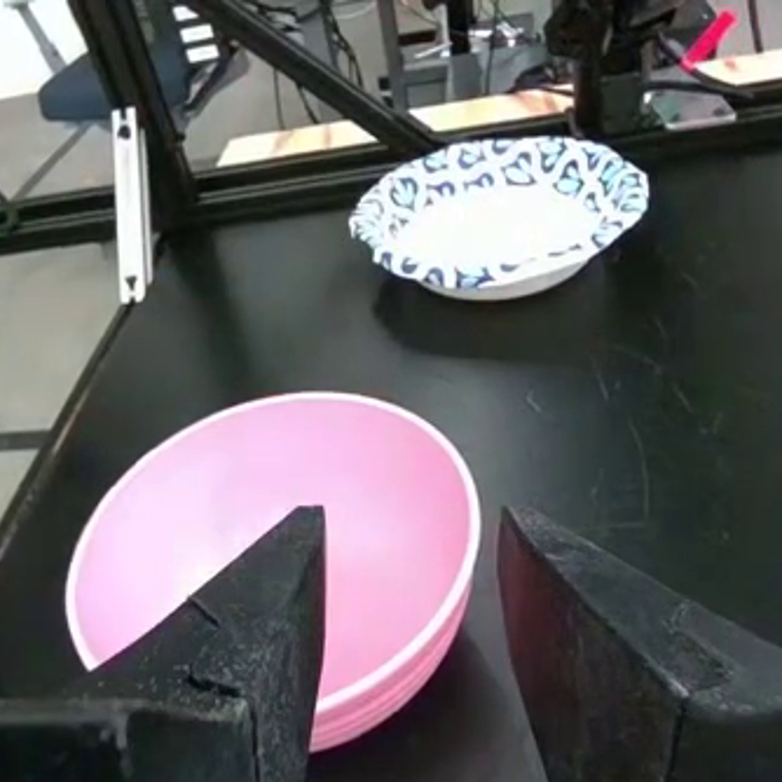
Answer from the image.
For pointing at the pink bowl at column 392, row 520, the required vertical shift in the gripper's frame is down.
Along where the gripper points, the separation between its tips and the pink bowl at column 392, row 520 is 18.9cm.
